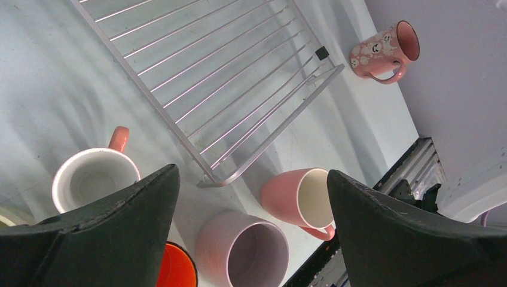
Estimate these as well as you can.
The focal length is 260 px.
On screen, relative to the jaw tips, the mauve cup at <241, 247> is lower.
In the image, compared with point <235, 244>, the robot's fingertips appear higher.
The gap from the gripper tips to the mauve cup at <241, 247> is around 27.0 cm.
